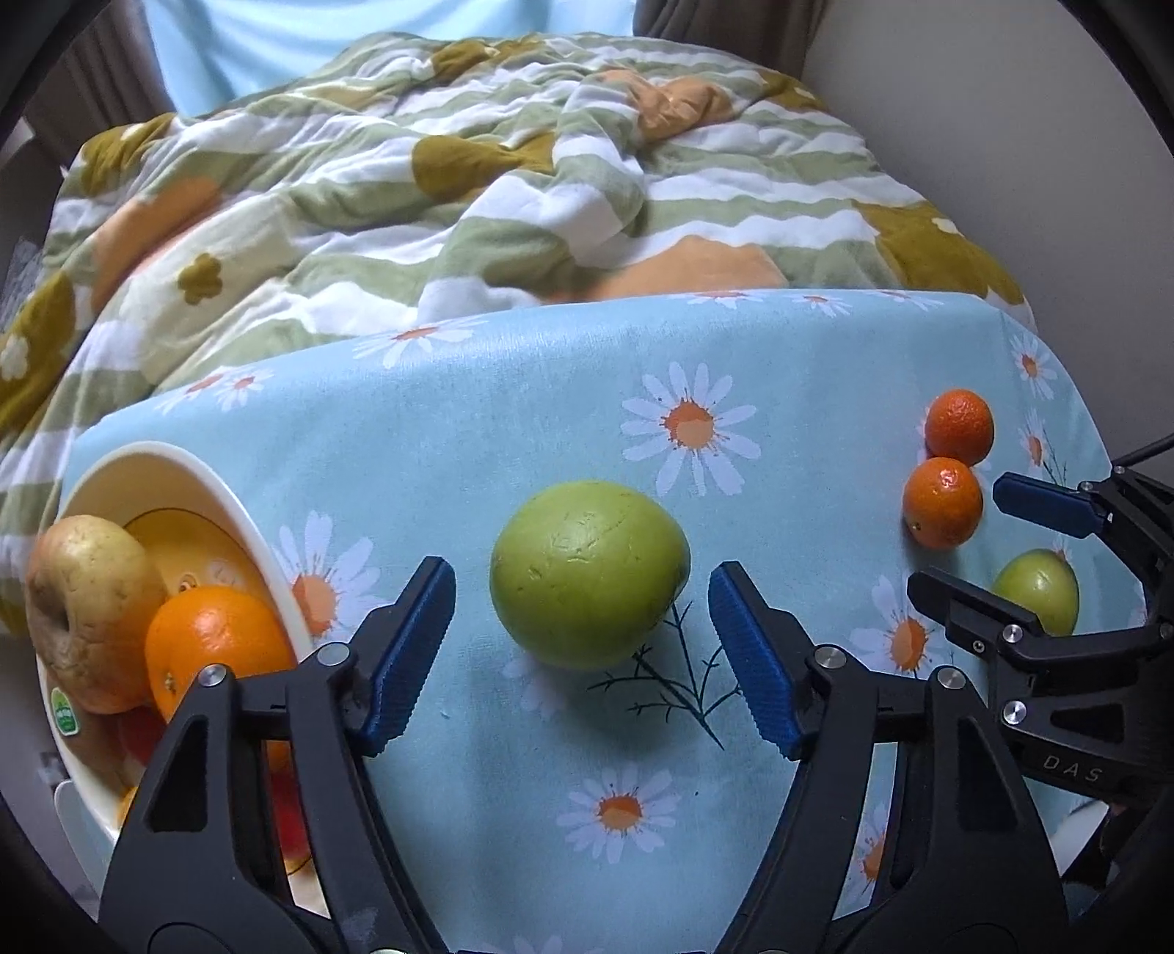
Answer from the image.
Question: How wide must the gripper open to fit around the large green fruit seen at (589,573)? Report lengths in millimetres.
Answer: roughly 44 millimetres

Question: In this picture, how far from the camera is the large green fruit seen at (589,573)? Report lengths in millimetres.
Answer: roughly 97 millimetres

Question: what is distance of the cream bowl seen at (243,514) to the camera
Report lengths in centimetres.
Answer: roughly 10.6 centimetres

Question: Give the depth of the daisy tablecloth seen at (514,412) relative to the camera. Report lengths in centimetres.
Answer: roughly 16.2 centimetres

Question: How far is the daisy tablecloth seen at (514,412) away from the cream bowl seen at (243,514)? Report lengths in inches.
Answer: roughly 4.0 inches

